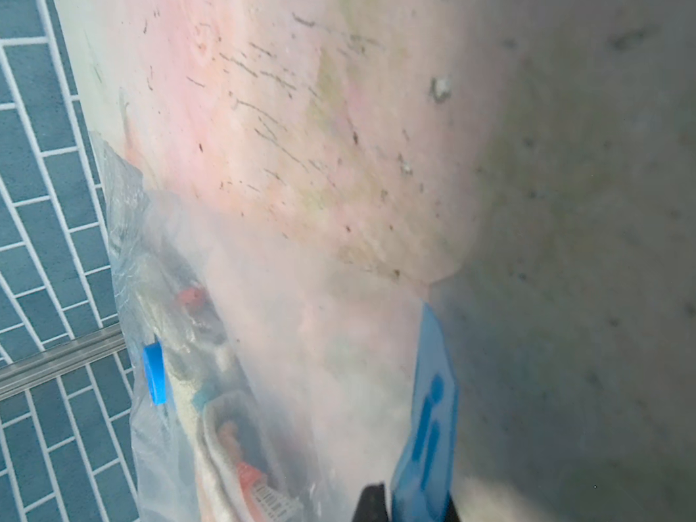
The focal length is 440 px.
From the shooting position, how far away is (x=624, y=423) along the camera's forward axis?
62 mm

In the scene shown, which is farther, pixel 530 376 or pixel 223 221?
pixel 223 221

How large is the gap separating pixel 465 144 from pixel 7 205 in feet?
2.129

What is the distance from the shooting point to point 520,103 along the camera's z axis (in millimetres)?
61

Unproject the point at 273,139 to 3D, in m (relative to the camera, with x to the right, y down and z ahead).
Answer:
(-0.020, -0.033, 0.130)

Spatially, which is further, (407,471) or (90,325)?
(90,325)

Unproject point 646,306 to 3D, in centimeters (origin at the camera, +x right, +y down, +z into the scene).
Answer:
(3.9, 0.6, 5.4)

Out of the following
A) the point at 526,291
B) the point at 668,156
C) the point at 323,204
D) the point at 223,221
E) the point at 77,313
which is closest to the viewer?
the point at 668,156

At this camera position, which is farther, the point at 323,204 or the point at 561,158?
the point at 323,204

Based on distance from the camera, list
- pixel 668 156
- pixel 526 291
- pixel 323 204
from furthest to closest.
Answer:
pixel 323 204, pixel 526 291, pixel 668 156

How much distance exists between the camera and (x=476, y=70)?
0.216 ft

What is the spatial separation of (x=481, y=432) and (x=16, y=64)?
0.553m

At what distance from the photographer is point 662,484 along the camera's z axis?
0.196 feet

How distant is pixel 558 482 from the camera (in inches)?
3.02

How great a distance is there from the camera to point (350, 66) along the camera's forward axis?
0.296 ft

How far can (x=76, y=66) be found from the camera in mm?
409

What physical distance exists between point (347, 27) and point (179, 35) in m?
0.106

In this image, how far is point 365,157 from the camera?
96mm

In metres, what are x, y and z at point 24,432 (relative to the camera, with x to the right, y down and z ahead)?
(-0.466, 0.231, 0.712)

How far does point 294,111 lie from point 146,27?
12.6cm

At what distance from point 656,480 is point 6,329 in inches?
33.40

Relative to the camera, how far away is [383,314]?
0.109m
